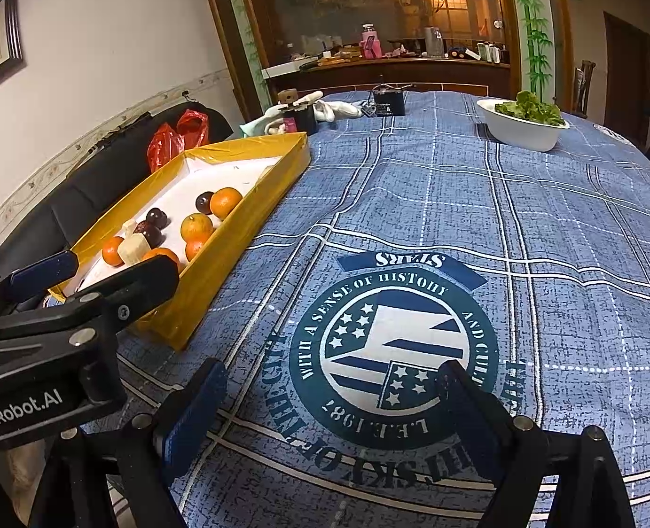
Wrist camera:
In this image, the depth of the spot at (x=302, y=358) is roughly 15.6 cm.
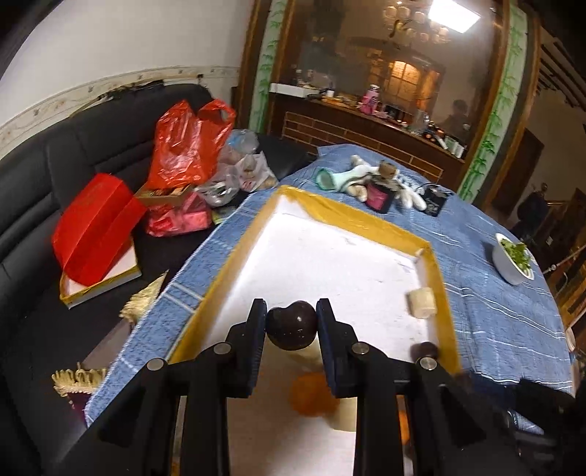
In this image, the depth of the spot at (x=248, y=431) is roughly 11.6 cm.
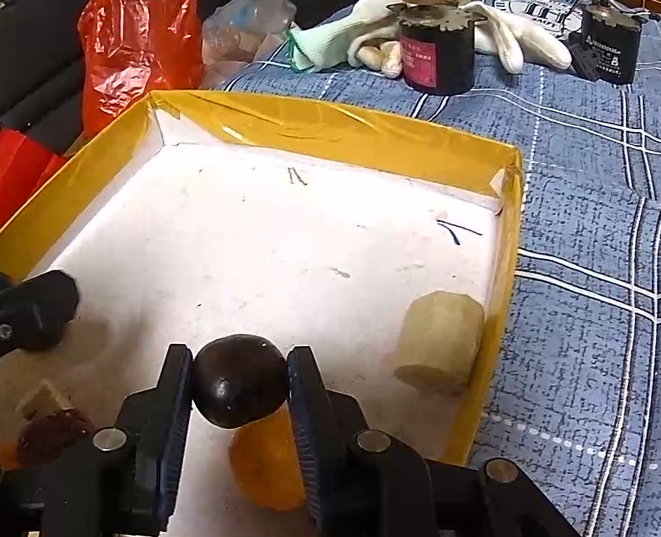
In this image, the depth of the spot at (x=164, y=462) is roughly 6.9 cm.
